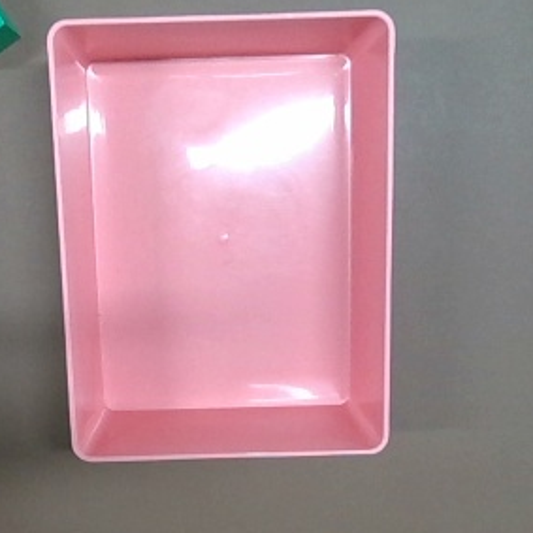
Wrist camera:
The true width of the tray is 246 mm.
The distance from the camera to the tray is 614 mm.
